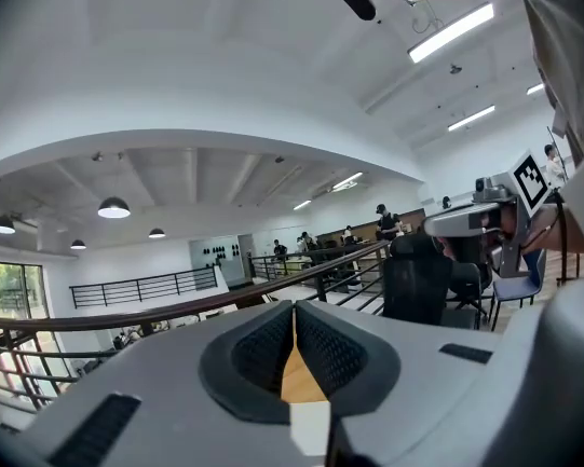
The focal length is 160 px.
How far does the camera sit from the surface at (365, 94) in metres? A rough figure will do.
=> About 2.2 m.
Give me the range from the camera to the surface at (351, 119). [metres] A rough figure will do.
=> Approximately 2.1 m.
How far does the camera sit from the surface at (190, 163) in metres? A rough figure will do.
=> 3.4 m from the camera.
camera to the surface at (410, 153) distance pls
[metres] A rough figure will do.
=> I'd estimate 3.6 m.
